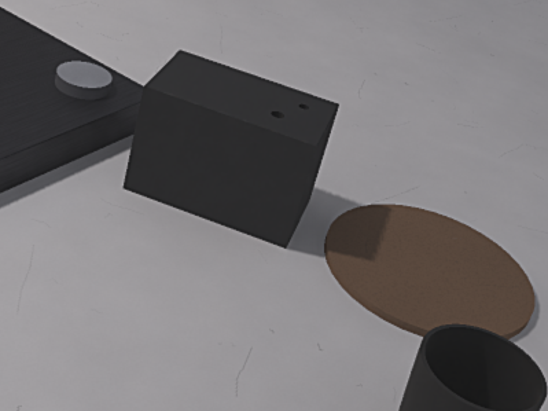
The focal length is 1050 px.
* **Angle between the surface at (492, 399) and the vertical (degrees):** 3°
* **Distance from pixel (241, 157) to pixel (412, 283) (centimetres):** 9.5 cm
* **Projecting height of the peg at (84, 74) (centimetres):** 0.7 cm
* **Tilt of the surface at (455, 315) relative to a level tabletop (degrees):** 0°
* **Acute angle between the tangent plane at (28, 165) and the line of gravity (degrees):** 0°
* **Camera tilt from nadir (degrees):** 59°
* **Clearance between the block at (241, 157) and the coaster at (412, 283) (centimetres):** 1.5 cm
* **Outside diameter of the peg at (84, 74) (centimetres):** 2.8 cm
